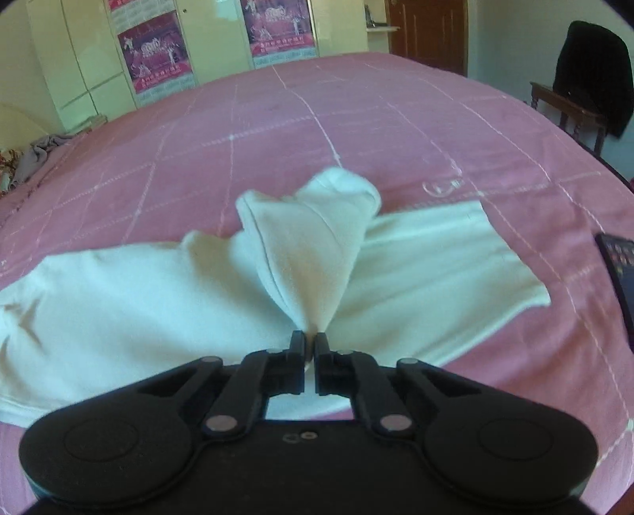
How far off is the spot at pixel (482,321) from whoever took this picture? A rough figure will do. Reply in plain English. From the viewpoint of this photo, the spot at pixel (482,321) is 20 centimetres away.
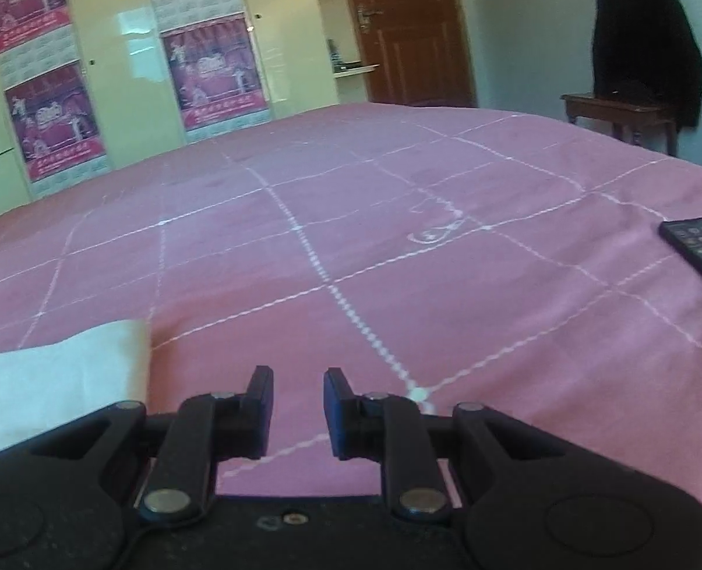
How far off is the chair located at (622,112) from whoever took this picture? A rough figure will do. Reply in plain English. From the viewpoint of this photo, the chair located at (622,112) is 137 centimetres away.
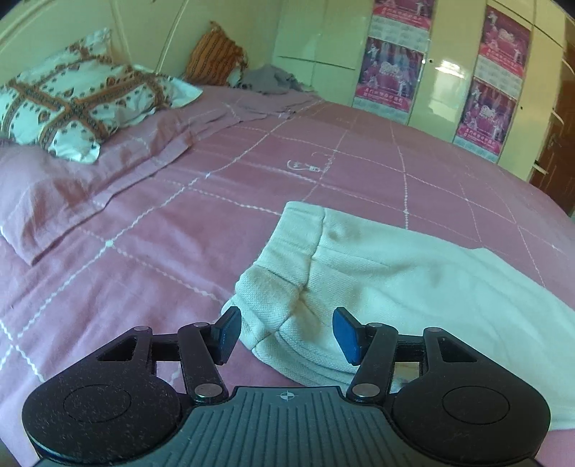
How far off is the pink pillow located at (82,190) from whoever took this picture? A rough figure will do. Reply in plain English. From the viewpoint of this photo, the pink pillow located at (82,190) is 28 centimetres away.
